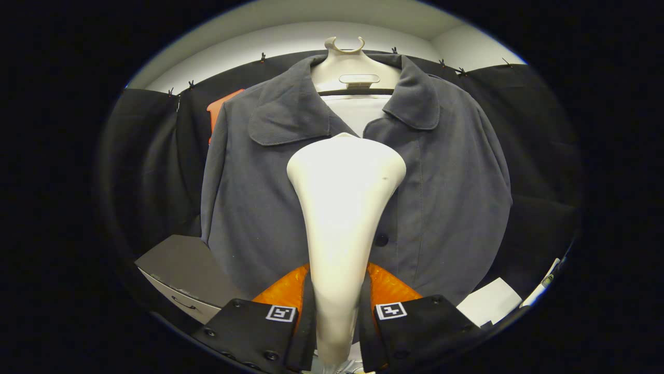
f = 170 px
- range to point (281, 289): 9 cm
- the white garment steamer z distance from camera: 11 cm
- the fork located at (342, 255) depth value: no fork visible
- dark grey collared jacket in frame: yes
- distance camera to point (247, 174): 17 cm
